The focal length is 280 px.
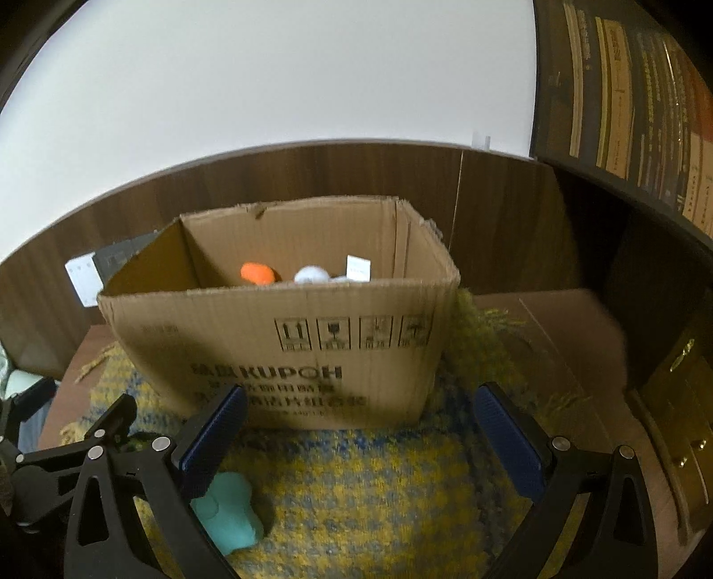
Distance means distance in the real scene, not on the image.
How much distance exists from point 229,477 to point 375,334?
6.15 inches

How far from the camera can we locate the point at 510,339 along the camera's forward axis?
310 mm

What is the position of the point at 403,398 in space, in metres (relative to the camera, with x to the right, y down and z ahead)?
(0.030, 0.066, 0.187)

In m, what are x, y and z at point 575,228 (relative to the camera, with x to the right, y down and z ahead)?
(0.343, -0.124, 0.328)

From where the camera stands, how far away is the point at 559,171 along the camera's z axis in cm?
26.9

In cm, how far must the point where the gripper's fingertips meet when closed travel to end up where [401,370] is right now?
4.2

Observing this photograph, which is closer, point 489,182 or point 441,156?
point 441,156

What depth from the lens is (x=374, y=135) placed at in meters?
0.274

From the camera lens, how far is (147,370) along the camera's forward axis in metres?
0.159

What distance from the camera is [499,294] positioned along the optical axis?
15.35 inches

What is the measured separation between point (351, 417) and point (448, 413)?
91 mm

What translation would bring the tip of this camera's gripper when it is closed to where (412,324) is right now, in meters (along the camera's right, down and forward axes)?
(0.025, -0.027, 0.011)

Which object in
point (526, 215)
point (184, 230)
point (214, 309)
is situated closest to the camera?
point (214, 309)

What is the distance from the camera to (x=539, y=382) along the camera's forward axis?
0.257 m

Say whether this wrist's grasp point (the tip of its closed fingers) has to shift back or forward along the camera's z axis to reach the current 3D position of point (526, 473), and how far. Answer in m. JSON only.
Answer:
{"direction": "back", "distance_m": 0.070}

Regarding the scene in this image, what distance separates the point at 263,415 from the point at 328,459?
63 mm

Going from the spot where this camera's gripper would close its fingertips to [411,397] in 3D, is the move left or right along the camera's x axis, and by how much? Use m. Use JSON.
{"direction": "right", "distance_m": 0.034}

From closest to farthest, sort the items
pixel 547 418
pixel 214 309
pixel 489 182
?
pixel 214 309 < pixel 547 418 < pixel 489 182

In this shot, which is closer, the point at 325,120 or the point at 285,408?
the point at 285,408

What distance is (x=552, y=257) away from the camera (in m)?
0.358

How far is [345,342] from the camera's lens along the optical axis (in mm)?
146

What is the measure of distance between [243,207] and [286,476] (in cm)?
24.1

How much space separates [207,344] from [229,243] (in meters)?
0.146

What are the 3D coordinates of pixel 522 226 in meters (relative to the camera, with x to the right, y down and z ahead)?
(0.221, -0.110, 0.320)

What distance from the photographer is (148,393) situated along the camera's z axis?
23.1 centimetres

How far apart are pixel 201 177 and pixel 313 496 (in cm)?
32.0

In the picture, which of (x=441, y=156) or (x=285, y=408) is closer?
(x=285, y=408)
